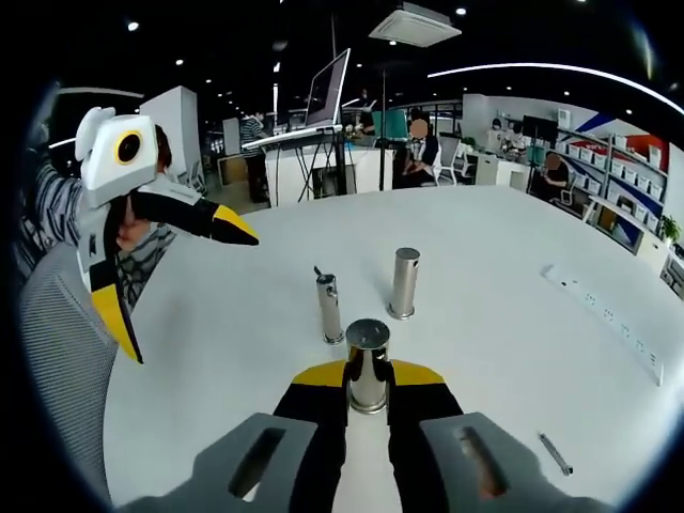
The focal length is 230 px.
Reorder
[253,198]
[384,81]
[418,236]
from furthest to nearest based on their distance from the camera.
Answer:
[253,198]
[384,81]
[418,236]

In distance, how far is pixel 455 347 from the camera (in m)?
0.169

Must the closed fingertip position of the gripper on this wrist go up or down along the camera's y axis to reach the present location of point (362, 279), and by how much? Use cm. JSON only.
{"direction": "up", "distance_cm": 4.2}

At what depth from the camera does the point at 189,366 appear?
144 millimetres

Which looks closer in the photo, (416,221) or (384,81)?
(416,221)

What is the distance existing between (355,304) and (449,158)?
2.554m

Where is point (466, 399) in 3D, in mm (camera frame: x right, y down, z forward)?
(79, 99, 127)

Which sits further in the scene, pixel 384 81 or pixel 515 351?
pixel 384 81

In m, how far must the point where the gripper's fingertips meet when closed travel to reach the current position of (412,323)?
0.086

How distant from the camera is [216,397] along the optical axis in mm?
125

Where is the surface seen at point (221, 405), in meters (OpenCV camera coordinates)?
(-0.100, 0.106, 0.120)

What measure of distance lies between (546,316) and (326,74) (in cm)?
82.7

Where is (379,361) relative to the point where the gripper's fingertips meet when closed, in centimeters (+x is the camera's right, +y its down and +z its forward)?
(0.7, -1.4, -2.4)

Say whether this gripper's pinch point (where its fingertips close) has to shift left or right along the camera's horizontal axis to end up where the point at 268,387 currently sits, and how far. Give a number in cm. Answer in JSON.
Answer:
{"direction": "left", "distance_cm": 6.9}

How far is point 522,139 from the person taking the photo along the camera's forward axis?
286.2 centimetres

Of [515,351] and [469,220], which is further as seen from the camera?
[469,220]

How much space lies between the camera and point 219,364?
15.2 centimetres

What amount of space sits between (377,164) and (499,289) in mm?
1953

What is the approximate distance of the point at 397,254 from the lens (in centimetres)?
17.7

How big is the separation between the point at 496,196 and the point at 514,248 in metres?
0.403

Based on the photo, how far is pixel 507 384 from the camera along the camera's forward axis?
0.427ft

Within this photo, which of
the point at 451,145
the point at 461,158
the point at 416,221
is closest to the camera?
the point at 416,221

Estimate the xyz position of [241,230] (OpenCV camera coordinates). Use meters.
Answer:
(-0.098, -0.027, 0.173)

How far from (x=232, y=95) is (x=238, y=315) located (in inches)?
194.69

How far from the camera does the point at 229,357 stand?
0.524ft

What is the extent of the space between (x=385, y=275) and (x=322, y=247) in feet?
0.355

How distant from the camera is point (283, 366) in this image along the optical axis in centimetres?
15.8
